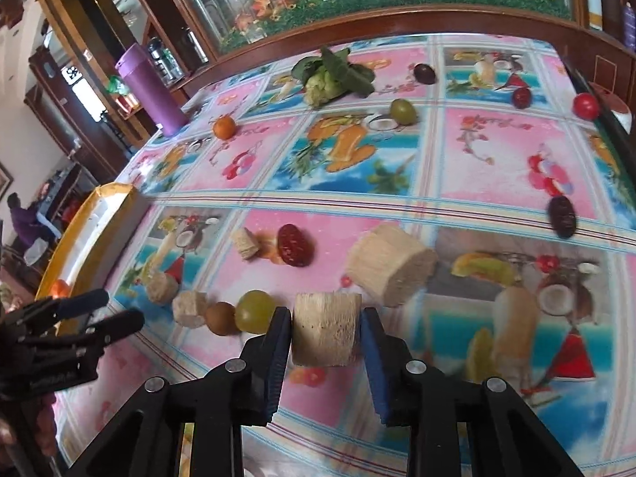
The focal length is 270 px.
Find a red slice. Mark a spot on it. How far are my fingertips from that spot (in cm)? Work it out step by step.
Where the fingertips would meet: at (324, 319), depth: about 12.9 cm
Red slice: at (296, 245), depth: about 16.4 cm
Ahead = object depth - fingertip depth = 16.4 - 12.9 = 3.5 cm
Right of the fingertips: about -1.7 cm
Down from the fingertips: about -3.5 cm
Straight-line distance = sqrt(ahead^2 + right^2 + down^2) = sqrt(3.5^2 + (-1.7)^2 + (-3.5)^2) = 5.2 cm
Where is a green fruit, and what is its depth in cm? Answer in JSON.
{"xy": [403, 111], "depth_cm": 21.3}
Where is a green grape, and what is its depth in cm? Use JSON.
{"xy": [256, 312], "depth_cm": 14.2}
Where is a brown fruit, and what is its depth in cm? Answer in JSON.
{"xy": [220, 318], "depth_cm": 14.7}
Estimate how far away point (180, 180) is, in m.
0.313
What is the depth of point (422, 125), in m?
0.217
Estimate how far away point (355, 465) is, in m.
0.096
